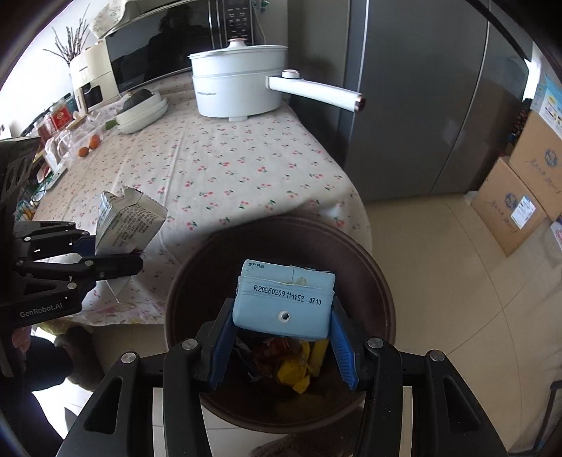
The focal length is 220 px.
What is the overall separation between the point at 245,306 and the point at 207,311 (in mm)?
222

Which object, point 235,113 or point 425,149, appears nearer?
point 235,113

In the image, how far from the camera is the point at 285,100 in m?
0.74

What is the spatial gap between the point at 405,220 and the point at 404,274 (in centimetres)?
20.3

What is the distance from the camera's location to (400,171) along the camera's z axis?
0.54 metres

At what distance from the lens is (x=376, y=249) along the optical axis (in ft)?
1.90

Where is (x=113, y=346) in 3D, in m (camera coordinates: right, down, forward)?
(-0.475, 0.277, 0.423)

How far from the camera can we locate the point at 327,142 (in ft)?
1.82

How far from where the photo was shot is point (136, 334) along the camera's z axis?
0.45 metres

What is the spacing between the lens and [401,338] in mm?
446

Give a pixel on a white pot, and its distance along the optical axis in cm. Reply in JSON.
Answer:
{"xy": [239, 84], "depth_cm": 34.6}

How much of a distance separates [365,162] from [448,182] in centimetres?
45.3

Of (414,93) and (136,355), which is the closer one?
(136,355)

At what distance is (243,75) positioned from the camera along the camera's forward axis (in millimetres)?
330

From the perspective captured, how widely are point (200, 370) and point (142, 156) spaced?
44.5 centimetres

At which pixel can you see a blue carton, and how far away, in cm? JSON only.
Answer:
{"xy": [284, 302], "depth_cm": 10.4}

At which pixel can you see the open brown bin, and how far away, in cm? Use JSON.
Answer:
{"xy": [379, 281], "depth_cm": 23.1}

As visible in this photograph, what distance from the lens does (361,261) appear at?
253mm

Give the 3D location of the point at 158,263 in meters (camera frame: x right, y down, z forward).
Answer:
(-0.170, 0.022, 0.263)

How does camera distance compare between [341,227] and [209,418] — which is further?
[209,418]
